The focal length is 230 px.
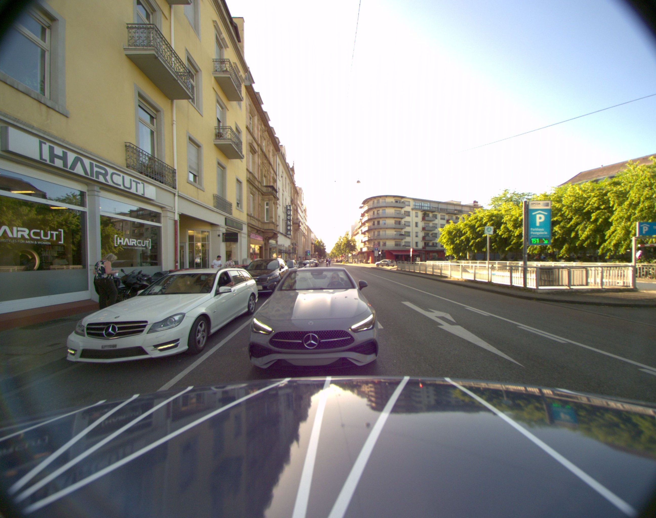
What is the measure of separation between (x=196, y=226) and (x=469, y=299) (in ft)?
47.7

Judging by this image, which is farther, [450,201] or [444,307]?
[450,201]

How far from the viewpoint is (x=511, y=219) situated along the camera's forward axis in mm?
24101

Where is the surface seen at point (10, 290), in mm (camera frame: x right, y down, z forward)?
(-6960, 625, 5028)

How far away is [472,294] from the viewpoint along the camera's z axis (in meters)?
10.9

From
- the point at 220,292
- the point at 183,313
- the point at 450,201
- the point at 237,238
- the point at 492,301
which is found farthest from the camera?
the point at 450,201

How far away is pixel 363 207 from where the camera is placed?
74.9 meters

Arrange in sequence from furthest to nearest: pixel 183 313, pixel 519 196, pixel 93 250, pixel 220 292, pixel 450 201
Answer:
pixel 450 201, pixel 519 196, pixel 93 250, pixel 220 292, pixel 183 313

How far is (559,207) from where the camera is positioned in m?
19.0

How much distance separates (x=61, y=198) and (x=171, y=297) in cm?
623

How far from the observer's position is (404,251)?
6140cm

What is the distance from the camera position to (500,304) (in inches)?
332

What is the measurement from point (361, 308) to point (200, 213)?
11619mm

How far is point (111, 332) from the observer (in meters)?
3.25

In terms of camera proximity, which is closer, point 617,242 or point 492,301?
point 492,301

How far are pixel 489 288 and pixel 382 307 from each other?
760 centimetres

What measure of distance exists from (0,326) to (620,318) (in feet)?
49.6

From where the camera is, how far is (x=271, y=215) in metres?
23.8

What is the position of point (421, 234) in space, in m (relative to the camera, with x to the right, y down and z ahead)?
(26.31, -7.73, 65.60)

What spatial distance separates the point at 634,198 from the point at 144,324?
2353 cm

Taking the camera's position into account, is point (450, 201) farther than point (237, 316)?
Yes

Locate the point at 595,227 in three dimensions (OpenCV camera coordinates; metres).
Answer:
(19.32, -2.44, 16.72)

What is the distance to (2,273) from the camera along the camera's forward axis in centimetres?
843
